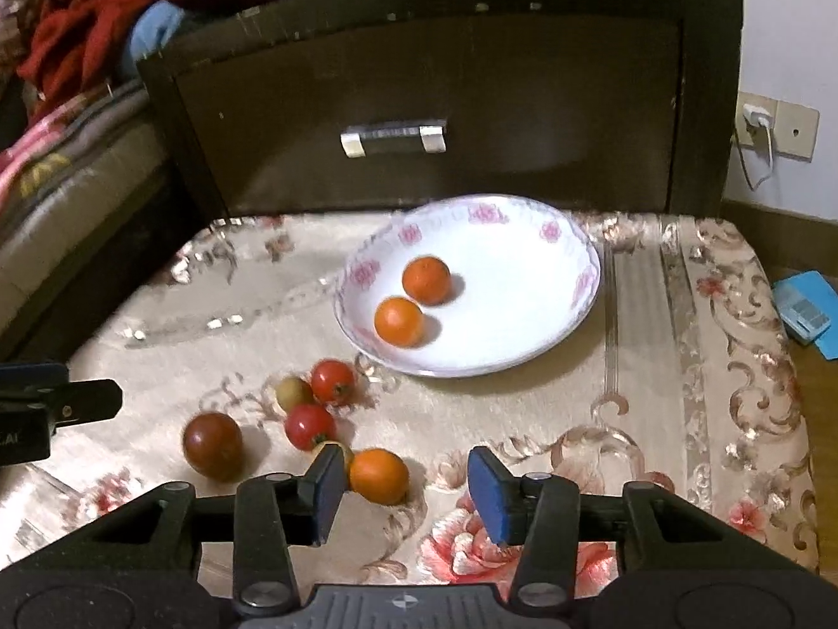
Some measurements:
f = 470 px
**Ignore everything else; how wide is the small orange near [428, 277]?
1: 5 cm 2: 3 cm**
2

**Given the beige floral cloth near [675, 386] and the small orange near [428, 277], return the one closer to the camera.
1: the small orange 2: the beige floral cloth**
2

